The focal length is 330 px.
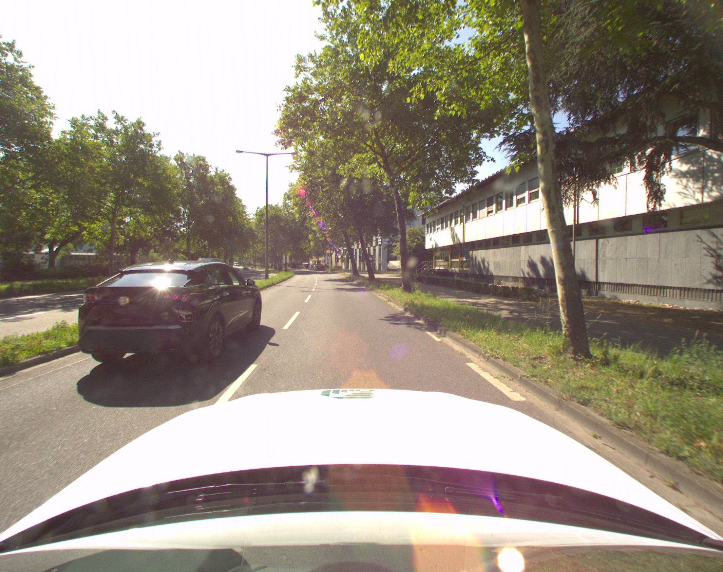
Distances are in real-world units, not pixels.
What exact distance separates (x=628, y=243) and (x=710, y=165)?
4.43m

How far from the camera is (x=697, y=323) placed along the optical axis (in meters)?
9.10

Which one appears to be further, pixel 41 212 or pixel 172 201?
pixel 172 201

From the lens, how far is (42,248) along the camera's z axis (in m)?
38.2

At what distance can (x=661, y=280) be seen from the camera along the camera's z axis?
47.2 ft

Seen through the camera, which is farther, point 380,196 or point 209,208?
point 209,208

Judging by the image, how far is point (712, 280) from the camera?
12559 millimetres

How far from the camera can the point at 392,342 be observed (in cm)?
692

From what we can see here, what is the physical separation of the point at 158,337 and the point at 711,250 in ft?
57.2

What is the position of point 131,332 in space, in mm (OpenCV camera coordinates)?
(-2868, 565, 3973)

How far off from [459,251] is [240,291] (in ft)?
106

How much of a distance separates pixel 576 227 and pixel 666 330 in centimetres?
1223

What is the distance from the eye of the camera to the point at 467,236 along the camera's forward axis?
3252 cm

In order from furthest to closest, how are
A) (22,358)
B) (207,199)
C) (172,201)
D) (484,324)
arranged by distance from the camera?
1. (207,199)
2. (172,201)
3. (484,324)
4. (22,358)

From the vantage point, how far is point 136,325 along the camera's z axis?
3896 millimetres

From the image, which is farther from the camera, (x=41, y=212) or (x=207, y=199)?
(x=207, y=199)

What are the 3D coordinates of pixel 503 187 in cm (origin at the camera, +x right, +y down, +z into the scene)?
(1088, -754, 2568)

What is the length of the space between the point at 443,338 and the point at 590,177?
8.62 m

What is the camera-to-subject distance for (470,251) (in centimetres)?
3307

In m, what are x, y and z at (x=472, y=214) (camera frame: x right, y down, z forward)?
(10.36, -6.74, 31.44)

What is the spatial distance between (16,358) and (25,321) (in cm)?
590

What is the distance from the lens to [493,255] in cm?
2840

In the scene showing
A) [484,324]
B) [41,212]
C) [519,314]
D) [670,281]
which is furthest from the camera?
[41,212]
